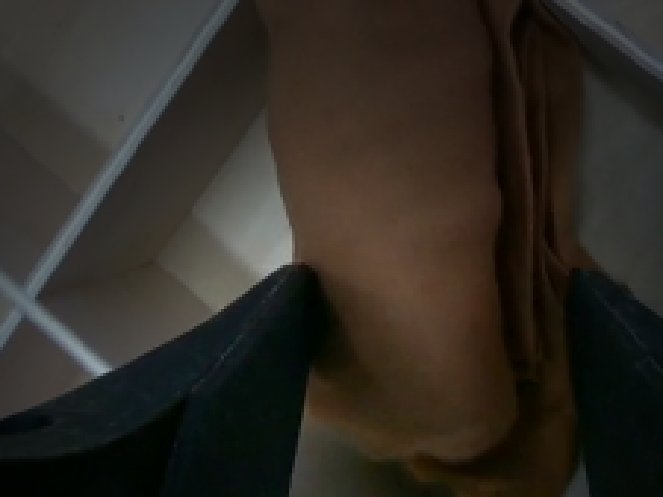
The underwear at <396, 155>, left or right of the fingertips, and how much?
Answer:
Around 0.4 centimetres to the left.
